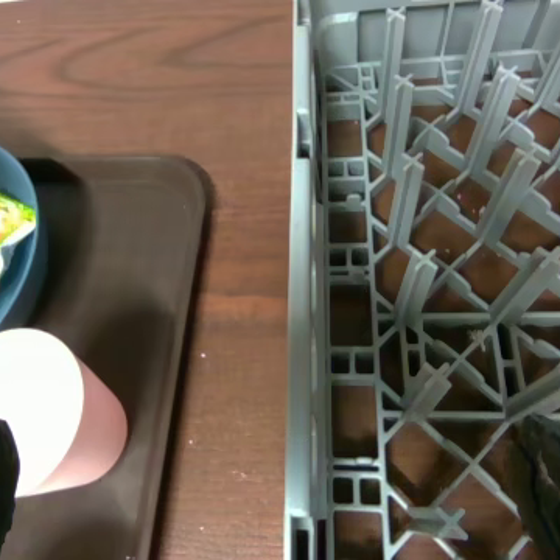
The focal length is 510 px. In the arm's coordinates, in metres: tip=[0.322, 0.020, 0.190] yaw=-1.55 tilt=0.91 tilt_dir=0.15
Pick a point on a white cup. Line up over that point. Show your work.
White cup: pixel (19, 381)
Where the gripper would land: (298, 497)
Gap right in the image ~ -0.128 m
Gap up in the image ~ 0.049 m
Image right, in the arm's axes = (cos(yaw), sin(yaw)) = (cos(-1.55), sin(-1.55)) = (0.021, -1.000)
Image up, in the arm's axes = (-sin(yaw), cos(yaw)) = (1.000, 0.021)
Move = gap right * image right + gap up * image up = -0.128 * (0.021, -1.000) + 0.049 * (1.000, 0.021) = (0.046, 0.129) m
Target = tip + move = (0.322, 0.020) + (0.046, 0.129) = (0.368, 0.149) m
Distance to move = sqrt(0.046**2 + 0.129**2) = 0.137 m
Lined up before the move (within 0.02 m)? 0.137 >= 0.02, so no
